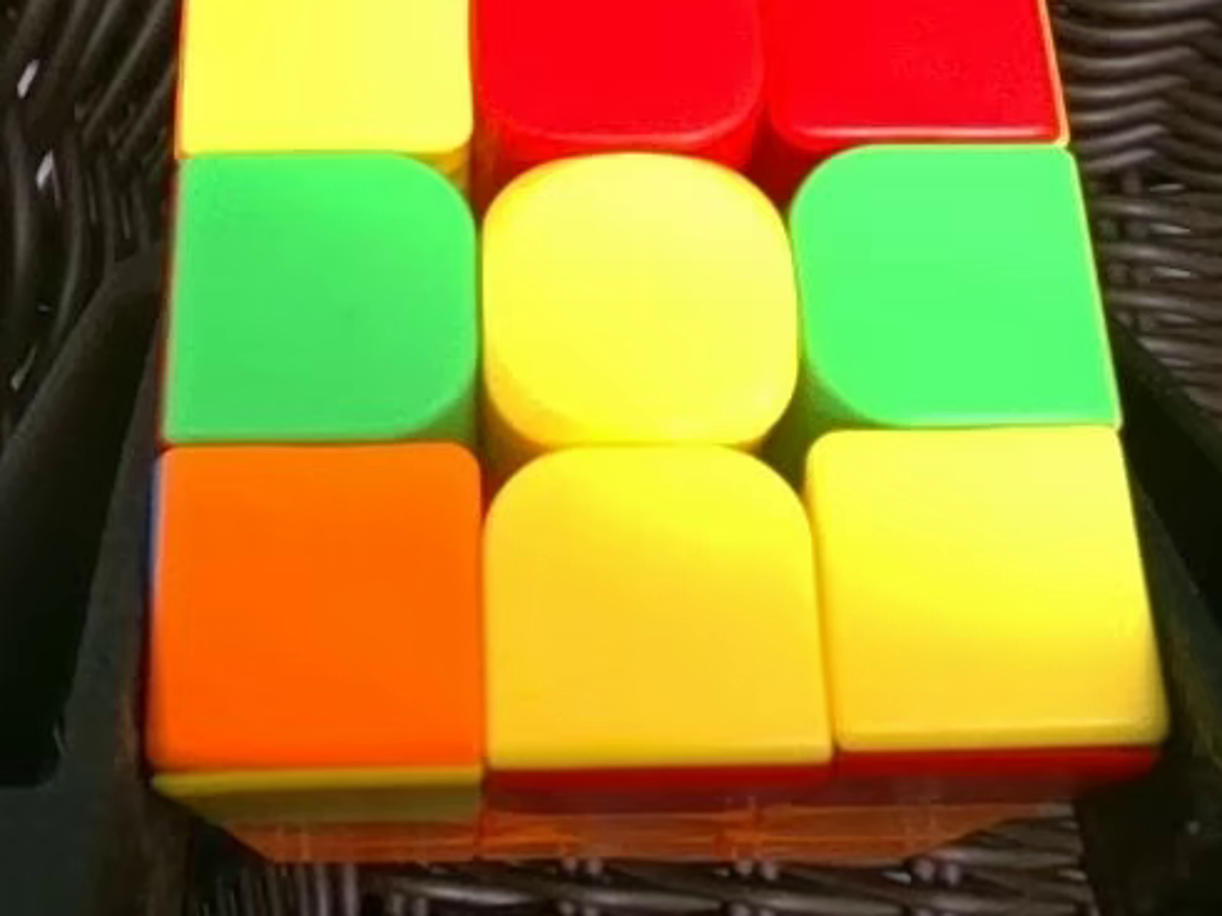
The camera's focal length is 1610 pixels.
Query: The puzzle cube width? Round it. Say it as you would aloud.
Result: two centimetres
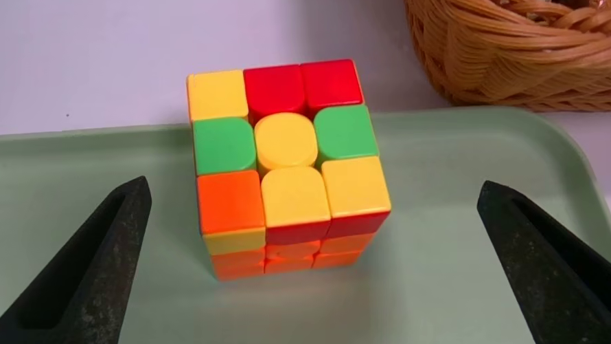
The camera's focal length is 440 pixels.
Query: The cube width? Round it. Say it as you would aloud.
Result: two centimetres
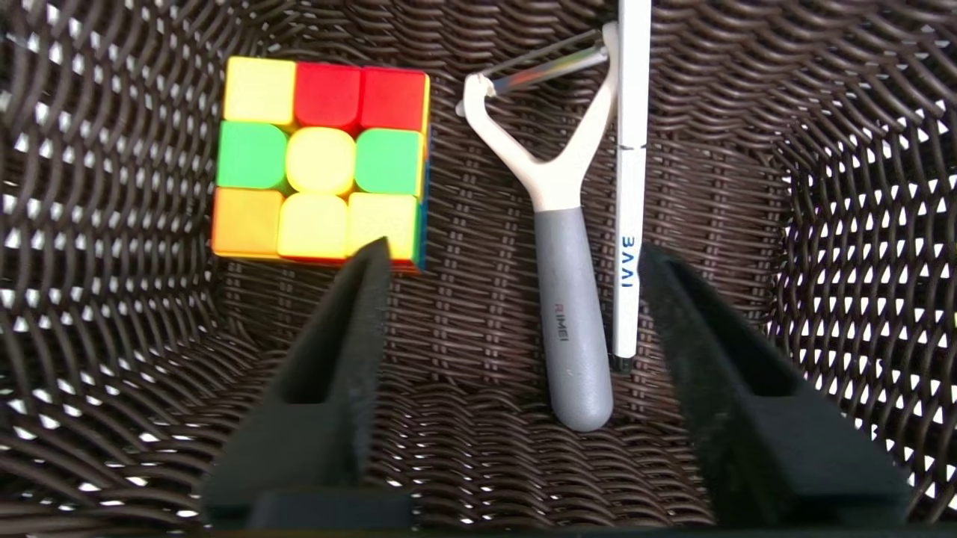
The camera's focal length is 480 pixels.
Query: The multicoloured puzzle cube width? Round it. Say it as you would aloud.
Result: six centimetres
